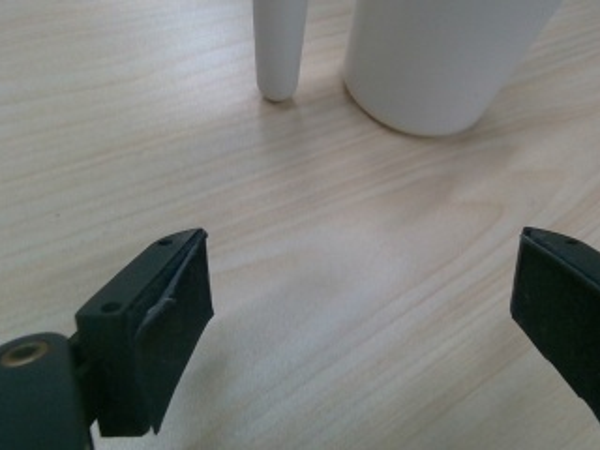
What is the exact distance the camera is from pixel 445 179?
16.8 centimetres

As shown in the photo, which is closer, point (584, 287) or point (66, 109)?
point (584, 287)

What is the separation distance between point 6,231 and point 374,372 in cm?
12.7

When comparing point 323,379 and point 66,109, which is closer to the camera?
point 323,379

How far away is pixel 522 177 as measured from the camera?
0.173m

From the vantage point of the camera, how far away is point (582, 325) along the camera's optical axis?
0.072m

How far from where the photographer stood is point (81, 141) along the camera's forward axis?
15.8cm

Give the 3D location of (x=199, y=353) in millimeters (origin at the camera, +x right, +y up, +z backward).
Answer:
(-30, -39, -124)

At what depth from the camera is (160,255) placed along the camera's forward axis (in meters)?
0.084

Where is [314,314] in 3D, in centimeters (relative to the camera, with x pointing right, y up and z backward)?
(0.5, -2.9, -13.4)

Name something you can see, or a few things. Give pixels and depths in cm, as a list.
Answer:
- cup (441, 57): 14.6 cm
- handle (278, 47): 15.1 cm

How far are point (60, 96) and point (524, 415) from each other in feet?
0.674

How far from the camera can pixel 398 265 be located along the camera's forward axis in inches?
5.75

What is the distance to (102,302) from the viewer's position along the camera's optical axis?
68 mm

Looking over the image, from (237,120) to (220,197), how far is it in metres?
0.039

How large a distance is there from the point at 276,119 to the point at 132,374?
0.423 feet

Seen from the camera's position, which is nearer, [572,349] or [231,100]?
[572,349]

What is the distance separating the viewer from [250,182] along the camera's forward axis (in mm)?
157
